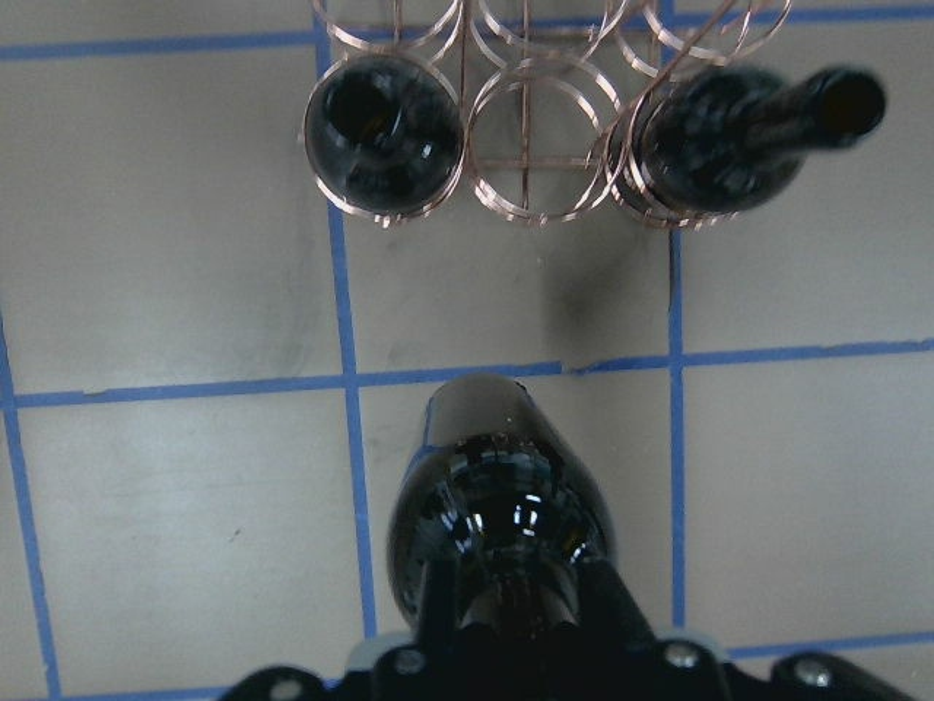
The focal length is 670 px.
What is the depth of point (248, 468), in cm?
49.5
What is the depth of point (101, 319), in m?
0.475
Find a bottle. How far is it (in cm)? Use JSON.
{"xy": [727, 139], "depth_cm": 30.2}
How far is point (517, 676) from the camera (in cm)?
11.7
